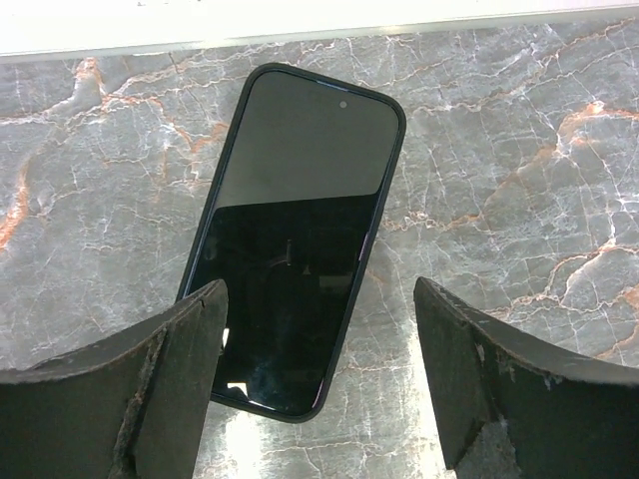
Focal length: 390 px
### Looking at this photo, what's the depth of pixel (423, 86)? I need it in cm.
Roughly 18.6 cm from the viewpoint.

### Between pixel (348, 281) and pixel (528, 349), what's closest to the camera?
That's pixel (528, 349).

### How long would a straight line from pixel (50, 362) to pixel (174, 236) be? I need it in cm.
Roughly 10.9 cm in a straight line.

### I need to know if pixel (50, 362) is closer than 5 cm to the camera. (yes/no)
No.

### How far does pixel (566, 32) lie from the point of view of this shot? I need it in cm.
18.8 cm, roughly.

